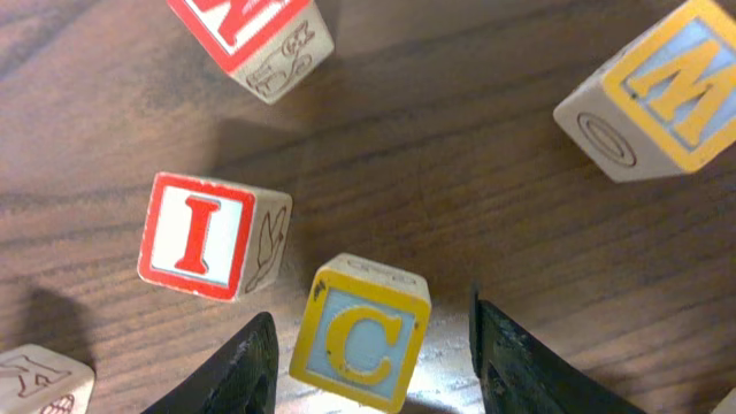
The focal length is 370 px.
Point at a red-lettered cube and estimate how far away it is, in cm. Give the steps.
Pixel: (213, 243)
Edges: (145, 225), (282, 252)
Size in pixels = √((282 - 145)² + (252 - 225)²) = 140 px
True size ≈ 3.9 cm
Depth = focal length · true size / size in pixels = 370 · 3.9 / 140 = 10.3 cm
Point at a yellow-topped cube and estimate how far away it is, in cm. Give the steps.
Pixel: (369, 305)
Edges: (305, 313), (419, 348)
Size in pixels = √((419 - 305)² + (348 - 313)²) = 119 px
True size ≈ 2.9 cm
Depth = focal length · true size / size in pixels = 370 · 2.9 / 119 = 9.0 cm
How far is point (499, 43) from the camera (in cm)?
11.9
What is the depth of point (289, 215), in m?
0.123
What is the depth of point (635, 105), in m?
0.086
